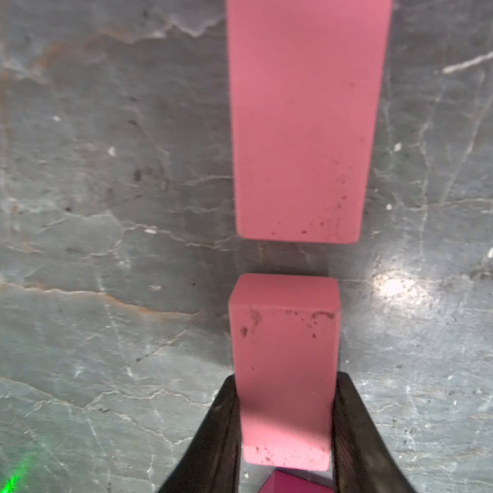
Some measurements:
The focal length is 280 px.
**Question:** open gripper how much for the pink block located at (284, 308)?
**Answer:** The breadth of the pink block located at (284, 308) is about 2.8 cm.

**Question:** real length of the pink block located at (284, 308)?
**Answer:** A ruler laid along the pink block located at (284, 308) would read about 6.0 cm.

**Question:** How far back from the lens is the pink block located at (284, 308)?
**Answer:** The distance from the camera to the pink block located at (284, 308) comes out to 6.9 cm.

